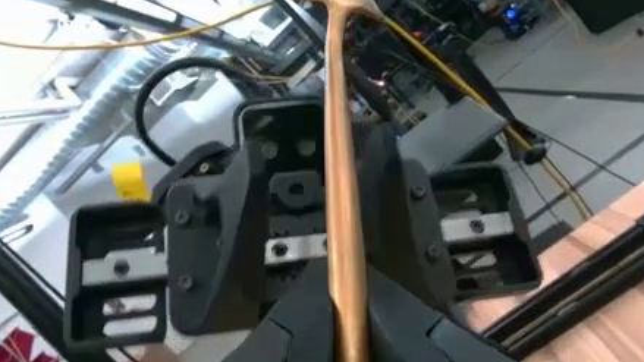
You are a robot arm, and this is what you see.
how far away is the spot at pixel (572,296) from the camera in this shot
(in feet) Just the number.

2.0

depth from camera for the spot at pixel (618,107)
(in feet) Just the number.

10.1

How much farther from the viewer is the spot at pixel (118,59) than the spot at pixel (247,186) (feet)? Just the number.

14.3

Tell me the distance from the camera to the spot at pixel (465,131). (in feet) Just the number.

3.7

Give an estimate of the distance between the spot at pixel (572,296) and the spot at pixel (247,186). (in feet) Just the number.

2.0

